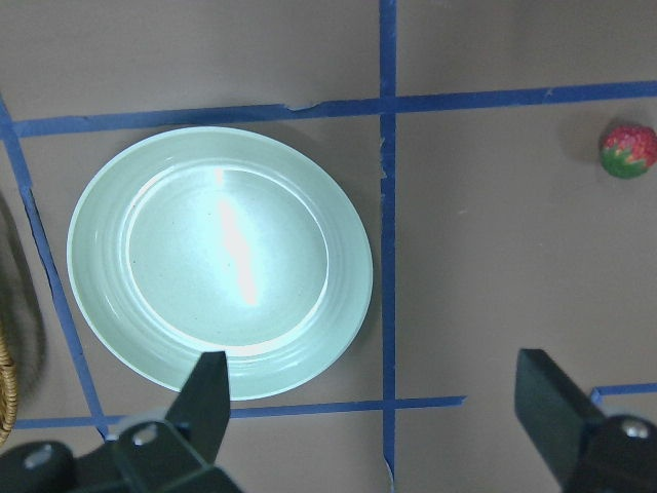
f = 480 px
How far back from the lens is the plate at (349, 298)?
About 0.331 meters
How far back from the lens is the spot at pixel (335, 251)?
About 0.323 meters
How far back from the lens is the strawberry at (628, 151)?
About 0.285 meters
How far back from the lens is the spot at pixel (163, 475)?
About 0.083 meters
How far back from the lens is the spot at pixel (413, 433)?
About 0.403 meters
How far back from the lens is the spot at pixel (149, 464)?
About 0.089 meters
